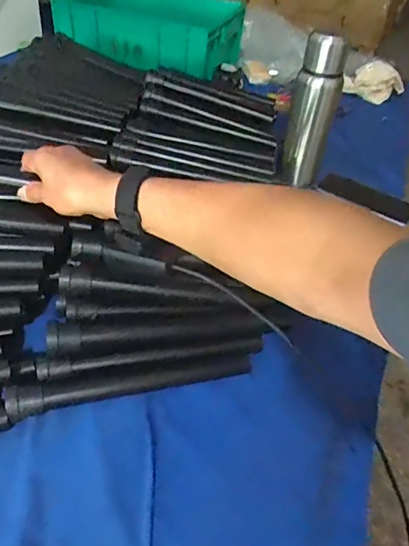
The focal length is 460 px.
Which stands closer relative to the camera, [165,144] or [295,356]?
[295,356]

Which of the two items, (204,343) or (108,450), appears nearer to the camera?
(108,450)

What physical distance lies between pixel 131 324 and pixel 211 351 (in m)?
0.093

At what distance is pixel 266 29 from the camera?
129.8cm

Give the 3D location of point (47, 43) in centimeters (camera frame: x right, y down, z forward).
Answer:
(-31.9, -46.6, 92.6)

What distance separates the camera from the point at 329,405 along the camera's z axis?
49.8 centimetres

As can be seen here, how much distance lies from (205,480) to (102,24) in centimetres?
106.3

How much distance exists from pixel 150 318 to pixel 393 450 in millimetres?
1094

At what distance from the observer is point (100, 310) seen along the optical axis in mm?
515

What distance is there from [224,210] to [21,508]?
299 millimetres

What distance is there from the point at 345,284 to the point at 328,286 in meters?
0.014

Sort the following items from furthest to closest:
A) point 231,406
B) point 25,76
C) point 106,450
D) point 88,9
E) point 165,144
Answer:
1. point 88,9
2. point 25,76
3. point 165,144
4. point 231,406
5. point 106,450

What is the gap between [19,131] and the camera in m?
0.674

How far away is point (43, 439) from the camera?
43.2cm

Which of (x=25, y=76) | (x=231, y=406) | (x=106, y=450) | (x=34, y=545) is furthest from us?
(x=25, y=76)

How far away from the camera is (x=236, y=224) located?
361 mm

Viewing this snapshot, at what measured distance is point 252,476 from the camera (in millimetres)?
465

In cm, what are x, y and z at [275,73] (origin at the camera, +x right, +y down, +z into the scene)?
(18.5, -52.1, 120.9)

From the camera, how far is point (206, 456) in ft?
1.522

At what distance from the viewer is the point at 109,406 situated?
46.6cm

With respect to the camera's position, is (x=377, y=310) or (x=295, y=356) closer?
(x=377, y=310)

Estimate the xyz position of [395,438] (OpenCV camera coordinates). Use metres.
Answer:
(0.530, 0.459, 1.315)

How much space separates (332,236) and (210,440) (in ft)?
0.860
